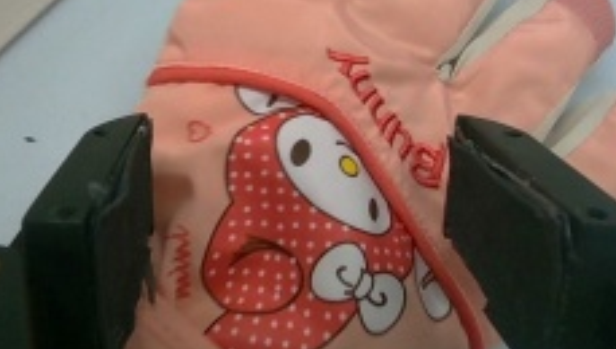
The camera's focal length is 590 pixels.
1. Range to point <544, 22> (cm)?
14.2 centimetres.
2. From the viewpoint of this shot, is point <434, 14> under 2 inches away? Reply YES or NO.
NO.
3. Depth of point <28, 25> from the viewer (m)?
0.179 metres.
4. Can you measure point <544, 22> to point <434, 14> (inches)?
1.1 inches.
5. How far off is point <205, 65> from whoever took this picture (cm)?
11.5 centimetres.
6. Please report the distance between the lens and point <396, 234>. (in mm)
101 millimetres.
